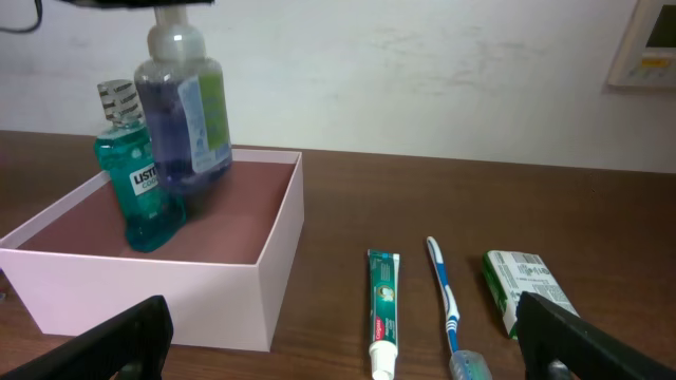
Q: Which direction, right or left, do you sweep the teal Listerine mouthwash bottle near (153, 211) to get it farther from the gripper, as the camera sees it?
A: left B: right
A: A: left
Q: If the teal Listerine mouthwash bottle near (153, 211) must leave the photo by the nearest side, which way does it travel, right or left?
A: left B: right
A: A: left
